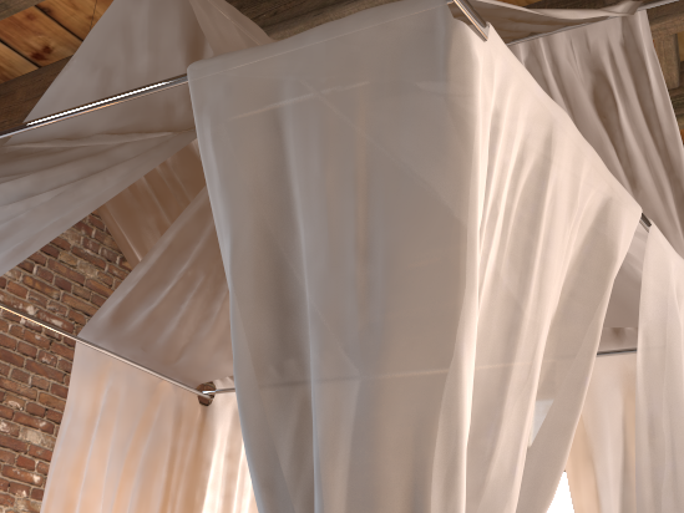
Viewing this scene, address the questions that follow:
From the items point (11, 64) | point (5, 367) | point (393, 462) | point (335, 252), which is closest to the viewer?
point (393, 462)

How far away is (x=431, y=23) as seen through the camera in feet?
6.58

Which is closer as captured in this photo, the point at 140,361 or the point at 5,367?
the point at 140,361

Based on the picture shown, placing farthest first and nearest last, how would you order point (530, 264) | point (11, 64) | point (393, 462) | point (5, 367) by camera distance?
point (5, 367)
point (11, 64)
point (530, 264)
point (393, 462)

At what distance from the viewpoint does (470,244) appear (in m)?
1.82

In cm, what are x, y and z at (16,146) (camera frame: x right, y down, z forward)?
(-85, -28, 301)

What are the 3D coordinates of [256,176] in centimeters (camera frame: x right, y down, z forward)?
(-16, -15, 215)

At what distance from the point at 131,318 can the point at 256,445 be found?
2.25 meters

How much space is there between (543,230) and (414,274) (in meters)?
0.41

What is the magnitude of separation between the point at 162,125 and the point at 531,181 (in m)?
1.57

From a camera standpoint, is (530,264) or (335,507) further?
(530,264)

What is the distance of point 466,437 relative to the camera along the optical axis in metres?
1.72

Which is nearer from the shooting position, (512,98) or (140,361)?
(512,98)

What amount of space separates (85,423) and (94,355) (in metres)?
0.26

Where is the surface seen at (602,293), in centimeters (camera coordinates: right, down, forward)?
(55, 8, 230)

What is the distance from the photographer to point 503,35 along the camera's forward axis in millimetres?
2785

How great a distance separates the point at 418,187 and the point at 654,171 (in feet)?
4.60

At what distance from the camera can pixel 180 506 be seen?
437cm

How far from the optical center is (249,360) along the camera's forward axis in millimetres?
1986

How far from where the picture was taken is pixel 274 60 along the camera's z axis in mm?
2217

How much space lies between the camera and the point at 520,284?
206 centimetres

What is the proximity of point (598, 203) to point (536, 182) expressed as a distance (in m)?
0.34

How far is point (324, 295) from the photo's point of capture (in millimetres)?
1924
